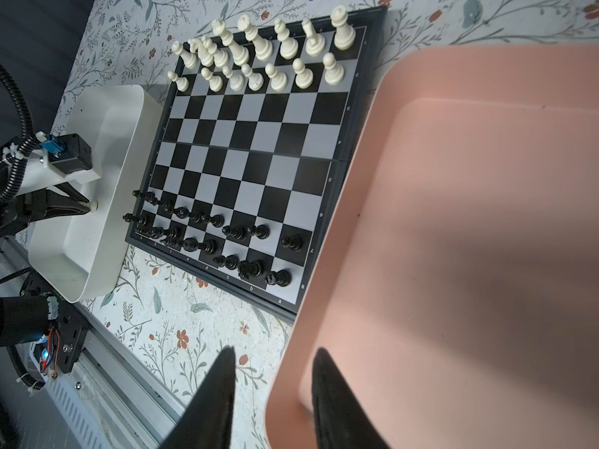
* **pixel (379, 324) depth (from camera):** 7.5 in
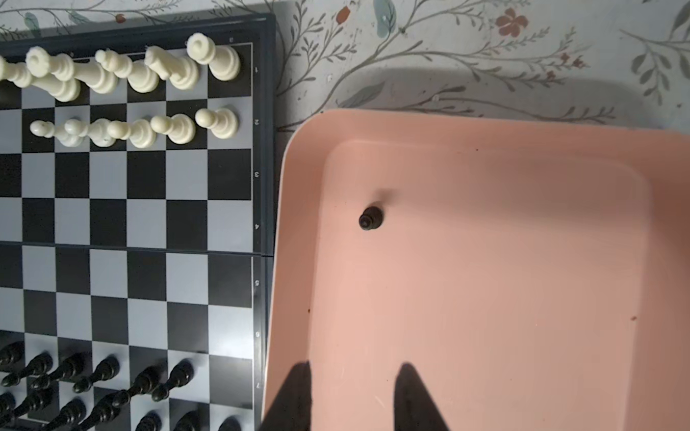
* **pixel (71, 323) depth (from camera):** 9.0 in
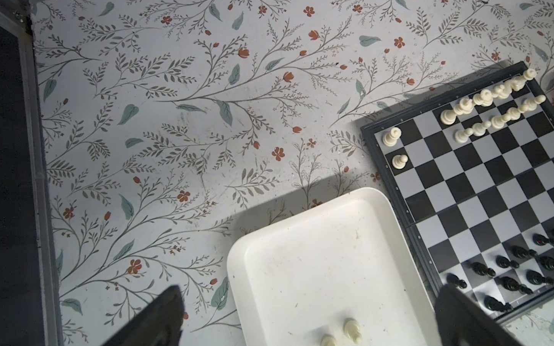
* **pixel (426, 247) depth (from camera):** 11.1 in
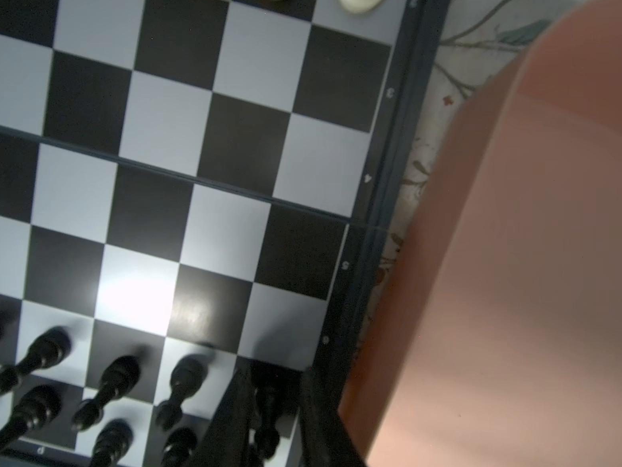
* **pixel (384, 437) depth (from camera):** 5.0 in
